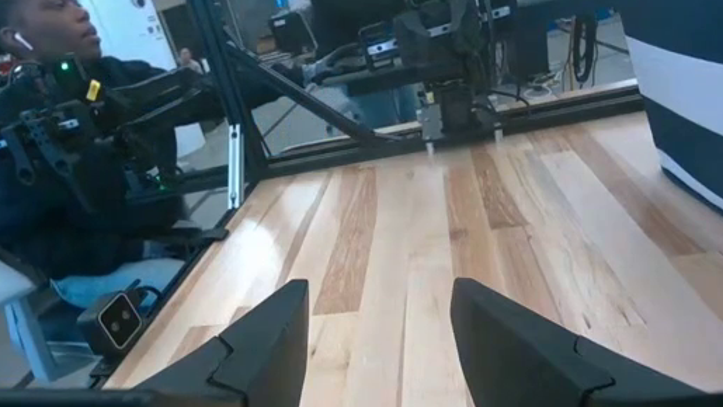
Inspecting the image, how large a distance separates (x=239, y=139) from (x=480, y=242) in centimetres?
47.5

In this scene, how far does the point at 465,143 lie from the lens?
29.76 inches

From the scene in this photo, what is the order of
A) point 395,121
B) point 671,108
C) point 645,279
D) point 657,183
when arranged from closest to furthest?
point 645,279 < point 671,108 < point 657,183 < point 395,121

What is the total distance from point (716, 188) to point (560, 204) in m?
0.135

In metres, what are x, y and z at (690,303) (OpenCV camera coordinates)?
(0.241, 0.074, 0.343)

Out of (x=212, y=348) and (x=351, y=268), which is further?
(x=351, y=268)

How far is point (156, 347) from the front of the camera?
1.429ft

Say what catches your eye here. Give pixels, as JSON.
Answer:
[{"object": "person", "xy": [54, 173]}]

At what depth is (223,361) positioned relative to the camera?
63mm

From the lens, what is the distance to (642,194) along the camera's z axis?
0.495 meters

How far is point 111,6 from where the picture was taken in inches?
132.01

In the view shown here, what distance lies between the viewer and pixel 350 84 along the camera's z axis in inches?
24.72

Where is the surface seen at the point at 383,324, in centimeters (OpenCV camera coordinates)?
(1.9, 10.6, 39.5)

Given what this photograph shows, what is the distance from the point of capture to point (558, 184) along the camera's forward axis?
558 millimetres

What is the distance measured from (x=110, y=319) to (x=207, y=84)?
45.3cm

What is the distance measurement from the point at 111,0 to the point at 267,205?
11.493 feet

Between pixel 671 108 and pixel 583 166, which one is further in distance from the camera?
pixel 583 166

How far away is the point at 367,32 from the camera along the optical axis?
580 mm
